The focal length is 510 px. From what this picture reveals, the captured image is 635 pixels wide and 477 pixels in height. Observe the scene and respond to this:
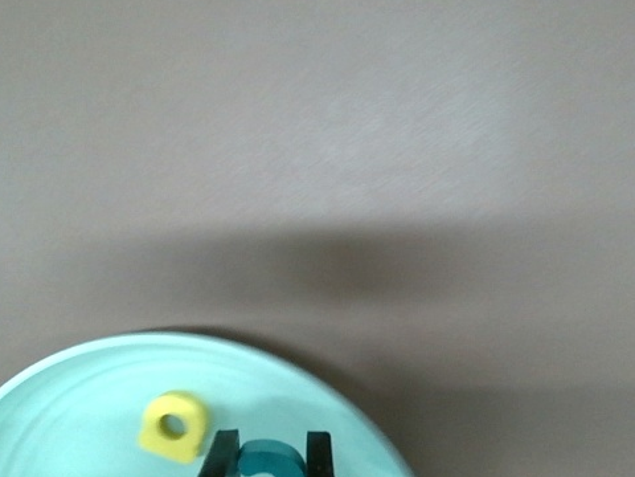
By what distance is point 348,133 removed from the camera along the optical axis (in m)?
0.19

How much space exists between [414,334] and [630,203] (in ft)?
0.30

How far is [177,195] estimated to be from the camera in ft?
0.65

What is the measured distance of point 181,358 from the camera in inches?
7.43

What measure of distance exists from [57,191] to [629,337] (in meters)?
0.23

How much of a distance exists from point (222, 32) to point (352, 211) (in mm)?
82

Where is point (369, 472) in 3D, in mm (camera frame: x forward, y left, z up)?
(183, -19, -85)

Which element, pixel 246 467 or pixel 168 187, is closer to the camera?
pixel 246 467

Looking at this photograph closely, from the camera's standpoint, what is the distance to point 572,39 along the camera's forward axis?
185 millimetres

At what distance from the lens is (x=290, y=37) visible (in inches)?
7.52

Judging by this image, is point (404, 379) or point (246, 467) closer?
point (246, 467)

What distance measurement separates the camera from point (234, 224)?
196 millimetres

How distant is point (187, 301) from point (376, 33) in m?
0.12

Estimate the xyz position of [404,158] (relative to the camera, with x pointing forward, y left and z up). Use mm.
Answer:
(191, -32, 29)

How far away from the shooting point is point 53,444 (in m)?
0.20

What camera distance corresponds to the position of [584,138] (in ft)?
0.61

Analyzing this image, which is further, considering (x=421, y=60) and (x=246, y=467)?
(x=421, y=60)

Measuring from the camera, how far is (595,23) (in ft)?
0.60

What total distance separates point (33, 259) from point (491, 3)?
19.8 centimetres

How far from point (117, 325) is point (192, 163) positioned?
0.235 ft

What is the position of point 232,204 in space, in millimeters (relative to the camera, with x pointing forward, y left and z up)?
(196, 33, 13)
